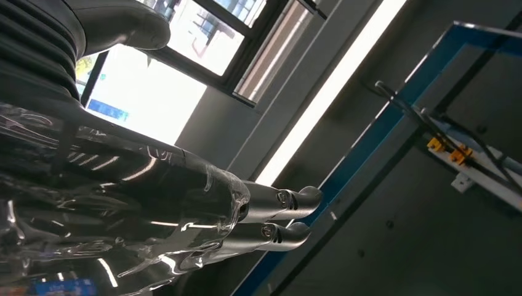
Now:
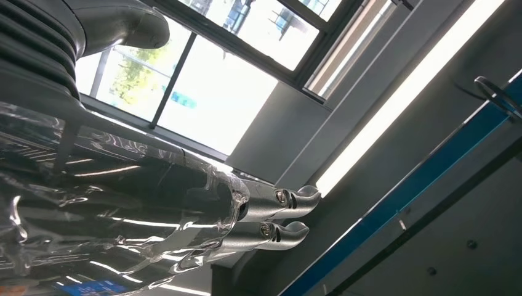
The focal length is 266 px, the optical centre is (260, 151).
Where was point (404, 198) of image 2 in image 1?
[332, 191]
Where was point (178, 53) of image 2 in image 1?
[94, 60]
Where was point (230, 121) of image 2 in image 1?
[160, 129]
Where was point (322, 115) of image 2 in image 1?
[253, 118]
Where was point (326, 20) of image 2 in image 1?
[250, 26]
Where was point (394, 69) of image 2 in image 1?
[316, 73]
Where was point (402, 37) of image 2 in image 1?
[320, 44]
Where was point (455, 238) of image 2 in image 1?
[377, 221]
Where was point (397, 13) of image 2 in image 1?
[314, 22]
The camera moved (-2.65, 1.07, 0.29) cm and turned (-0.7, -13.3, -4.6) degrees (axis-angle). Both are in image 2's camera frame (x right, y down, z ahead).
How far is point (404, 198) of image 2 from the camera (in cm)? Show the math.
Match in image 1: (332, 191)
Lens distortion: small
Without the rotation = (332, 191) rotated by (0.7, 13.3, 4.6) degrees = (400, 200)
Disparity in x = 400 - 404 = -4 px, too small to triangulate
Estimated depth: about 162.9 cm
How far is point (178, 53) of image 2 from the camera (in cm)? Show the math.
Match in image 1: (94, 60)
Lens distortion: small
Without the rotation = (94, 60) rotated by (0.7, 13.3, 4.6) degrees = (176, 56)
Disparity in y = 56 - 53 = 3 px, too small to triangulate
Estimated depth: about 237.8 cm
